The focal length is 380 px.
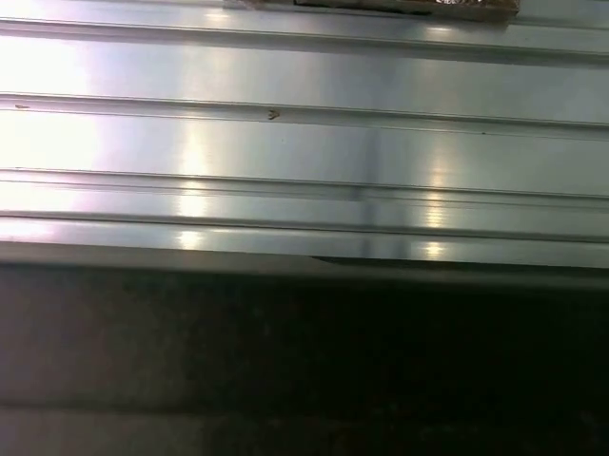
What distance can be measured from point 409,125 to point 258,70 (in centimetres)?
8.6

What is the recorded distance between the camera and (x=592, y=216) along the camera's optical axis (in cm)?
20.8

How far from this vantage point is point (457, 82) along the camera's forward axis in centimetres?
20.3

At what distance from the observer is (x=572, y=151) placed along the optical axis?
20.5 cm

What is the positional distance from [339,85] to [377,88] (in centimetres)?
2.1

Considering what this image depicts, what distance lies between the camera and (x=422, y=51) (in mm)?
203

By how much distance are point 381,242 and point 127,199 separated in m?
0.139

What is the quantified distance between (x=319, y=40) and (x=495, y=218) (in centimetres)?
13.7

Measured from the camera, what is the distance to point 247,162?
204 mm

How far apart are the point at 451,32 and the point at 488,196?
9.1 cm

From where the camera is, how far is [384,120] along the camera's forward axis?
0.665 ft

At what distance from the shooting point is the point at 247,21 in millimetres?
202

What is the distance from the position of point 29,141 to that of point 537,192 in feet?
0.911

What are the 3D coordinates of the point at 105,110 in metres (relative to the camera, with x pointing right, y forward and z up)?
(-0.105, 0.200, 0.065)

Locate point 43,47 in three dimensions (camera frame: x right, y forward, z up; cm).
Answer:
(-13.8, 19.9, 9.9)

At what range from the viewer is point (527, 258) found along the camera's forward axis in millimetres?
208

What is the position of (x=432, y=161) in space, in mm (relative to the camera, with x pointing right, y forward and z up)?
(71, 205, 39)

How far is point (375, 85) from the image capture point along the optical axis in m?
0.202
